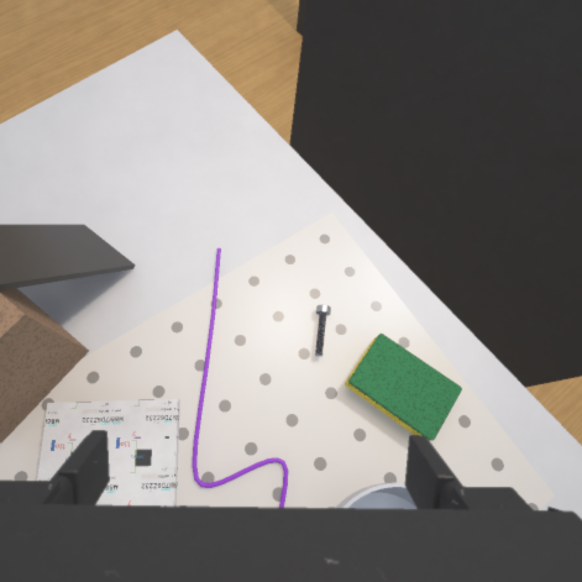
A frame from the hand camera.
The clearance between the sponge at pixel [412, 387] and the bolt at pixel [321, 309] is 32 millimeters.
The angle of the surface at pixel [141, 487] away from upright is 90°.
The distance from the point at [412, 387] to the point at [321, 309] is 111 millimeters.
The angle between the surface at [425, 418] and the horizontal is 0°.
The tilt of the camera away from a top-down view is 20°.
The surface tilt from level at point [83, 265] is 55°.
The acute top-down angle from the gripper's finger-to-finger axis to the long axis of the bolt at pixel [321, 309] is 83°.
